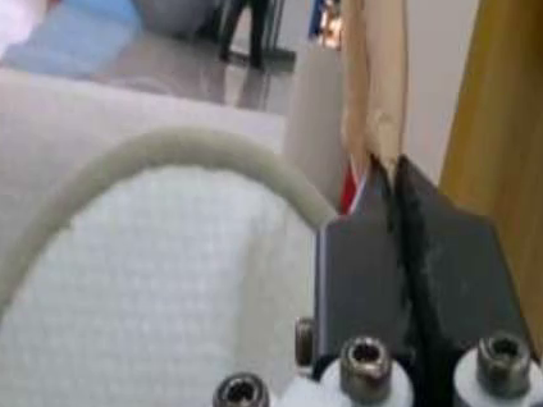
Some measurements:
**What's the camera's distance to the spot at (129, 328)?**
In this image, the depth of the spot at (129, 328) is roughly 13 centimetres.

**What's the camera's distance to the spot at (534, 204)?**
In this image, the depth of the spot at (534, 204) is roughly 75 centimetres.

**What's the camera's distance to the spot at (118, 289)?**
In this image, the depth of the spot at (118, 289) is roughly 14 centimetres.

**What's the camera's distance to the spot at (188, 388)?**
In this image, the depth of the spot at (188, 388) is roughly 13 centimetres.

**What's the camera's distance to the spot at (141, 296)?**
In this image, the depth of the spot at (141, 296) is roughly 13 centimetres.

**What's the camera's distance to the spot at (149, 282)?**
In this image, the depth of the spot at (149, 282) is roughly 13 centimetres.

